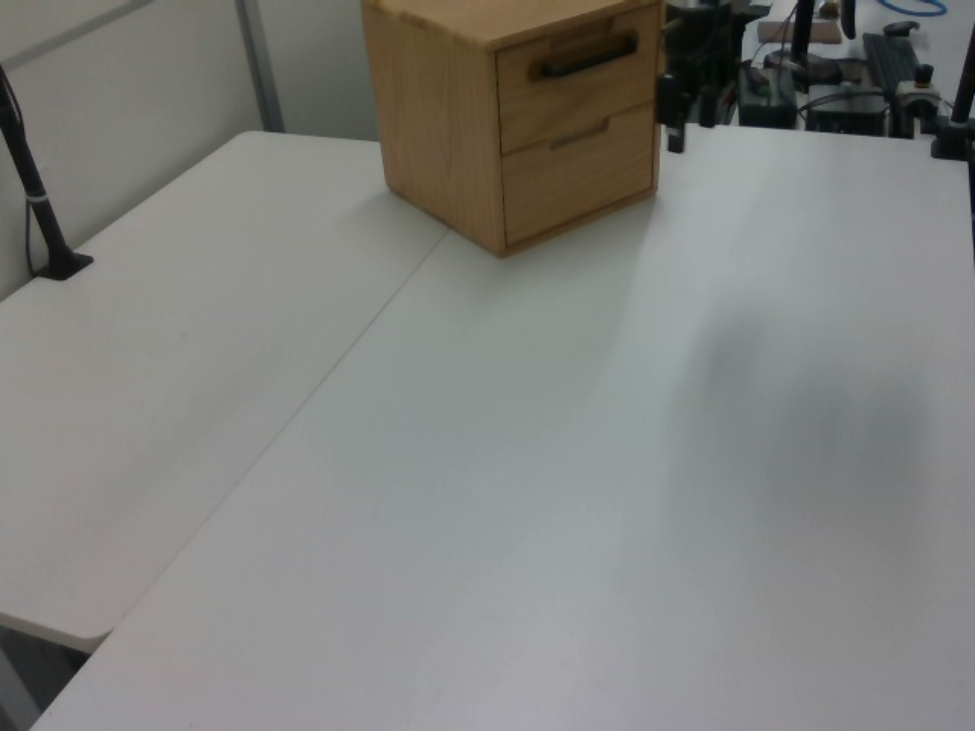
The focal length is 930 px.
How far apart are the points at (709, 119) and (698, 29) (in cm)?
15.7
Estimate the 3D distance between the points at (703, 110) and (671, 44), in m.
0.13
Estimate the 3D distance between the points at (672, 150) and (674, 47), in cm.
12.5
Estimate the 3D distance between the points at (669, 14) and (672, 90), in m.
0.09
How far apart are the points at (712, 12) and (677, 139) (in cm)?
14.9
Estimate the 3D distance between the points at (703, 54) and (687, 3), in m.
0.06
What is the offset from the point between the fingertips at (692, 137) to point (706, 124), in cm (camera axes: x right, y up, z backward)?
2.2, 2.3, -2.0
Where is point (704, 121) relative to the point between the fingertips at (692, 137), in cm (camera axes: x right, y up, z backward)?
2.0, 2.6, -1.9
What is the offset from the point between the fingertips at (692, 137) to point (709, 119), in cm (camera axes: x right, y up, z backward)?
2.4, 2.7, -1.4
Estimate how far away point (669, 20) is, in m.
1.07
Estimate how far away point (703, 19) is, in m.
1.05
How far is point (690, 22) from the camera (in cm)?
105.1
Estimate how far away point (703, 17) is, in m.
1.05
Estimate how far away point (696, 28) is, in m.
1.05
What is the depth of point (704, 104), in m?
1.18
